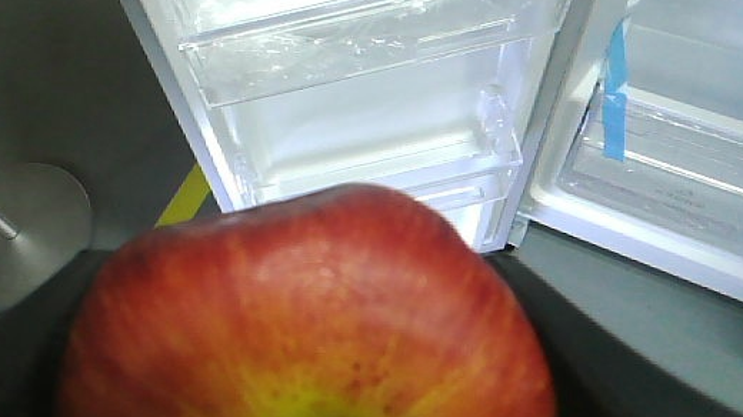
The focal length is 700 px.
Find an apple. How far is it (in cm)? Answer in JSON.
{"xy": [320, 342], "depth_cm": 8.4}
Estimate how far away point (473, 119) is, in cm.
75.1
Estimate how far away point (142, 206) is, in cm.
126.9
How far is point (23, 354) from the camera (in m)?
0.081
